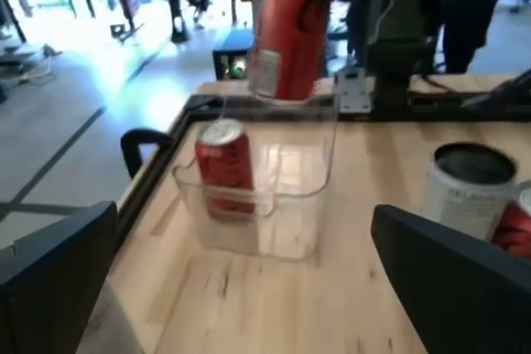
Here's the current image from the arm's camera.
[request] Coming at the grey-white can at (469, 186) from the side nearest the gripper: is that from the left or right in the image? Format: JSON
[reply] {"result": "left"}
[request] Relative to the grey-white can at (469, 186), is a leftward gripper move in the camera view a move away from or toward it? Format: JSON
[reply] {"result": "away from"}
